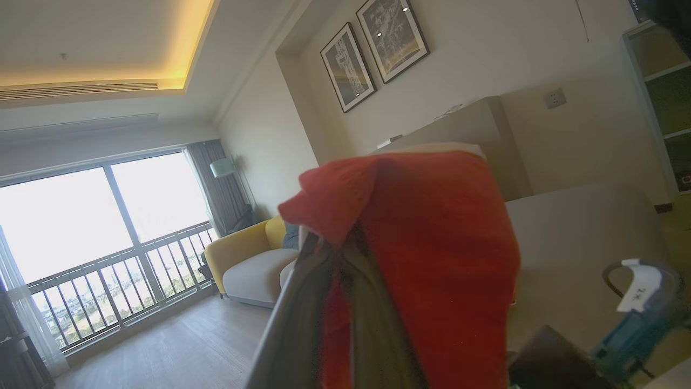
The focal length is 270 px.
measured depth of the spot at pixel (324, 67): 2450 millimeters
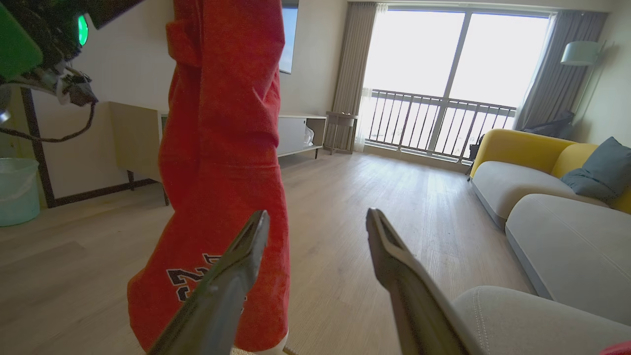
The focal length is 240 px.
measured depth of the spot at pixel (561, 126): 2441 millimeters
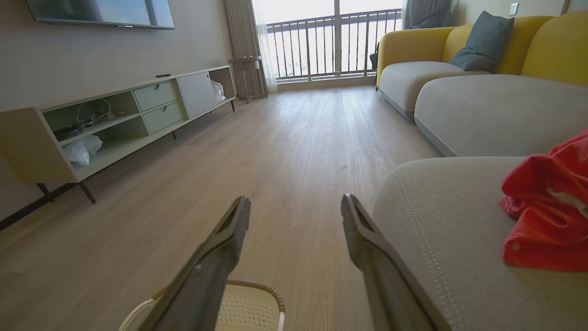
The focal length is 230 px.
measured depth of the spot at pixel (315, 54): 3313 millimeters
